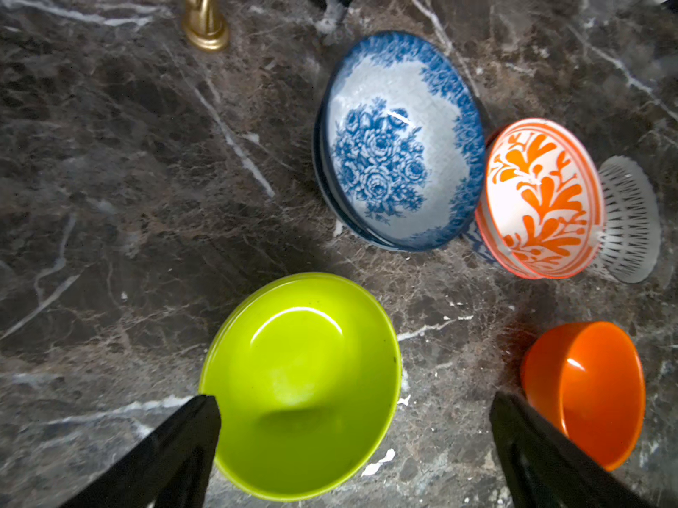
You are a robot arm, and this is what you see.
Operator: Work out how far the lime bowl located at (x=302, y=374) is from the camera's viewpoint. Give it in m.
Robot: 0.20 m
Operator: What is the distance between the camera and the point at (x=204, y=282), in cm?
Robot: 19 cm
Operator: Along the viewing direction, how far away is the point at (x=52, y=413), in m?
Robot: 0.17 m
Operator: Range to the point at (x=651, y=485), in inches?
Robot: 13 in
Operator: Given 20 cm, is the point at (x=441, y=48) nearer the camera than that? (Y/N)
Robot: N
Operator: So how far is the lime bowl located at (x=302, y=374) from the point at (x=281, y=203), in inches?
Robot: 5 in
